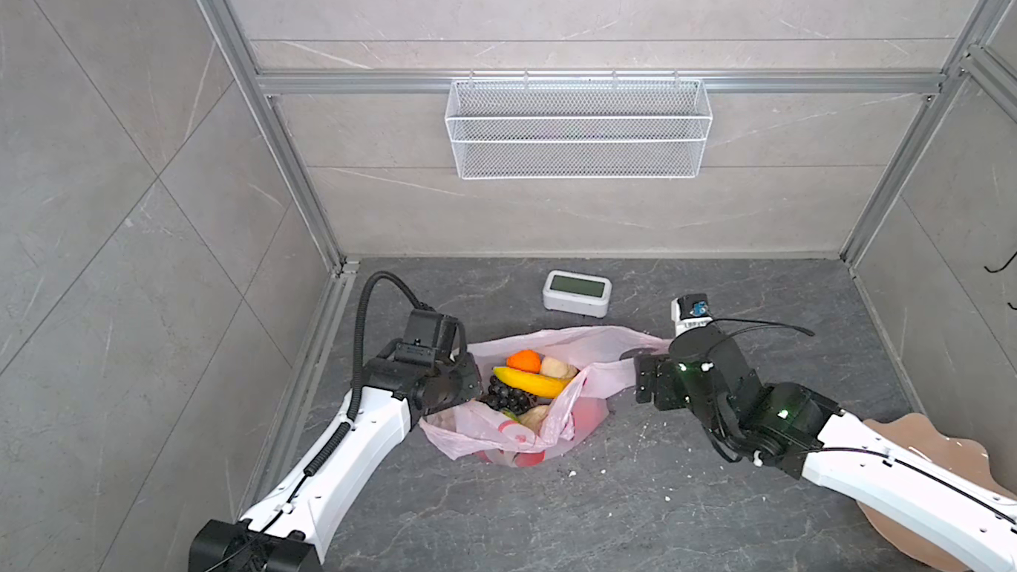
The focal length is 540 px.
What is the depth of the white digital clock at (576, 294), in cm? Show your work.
Physical size ≈ 13.9 cm
Endpoints: (542, 288), (609, 299)
Size in the image = √((609 − 542)² + (299 − 288)²) = 68 px
Distance from the camera = focal length × physical size ÷ size in the image = 540 × 13.9 ÷ 68 = 110.4 cm
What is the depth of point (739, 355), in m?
0.557
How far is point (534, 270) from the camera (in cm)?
121.4
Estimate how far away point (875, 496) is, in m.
0.484
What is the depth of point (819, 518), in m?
0.866
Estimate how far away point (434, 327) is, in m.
0.656
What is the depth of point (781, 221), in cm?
119.3
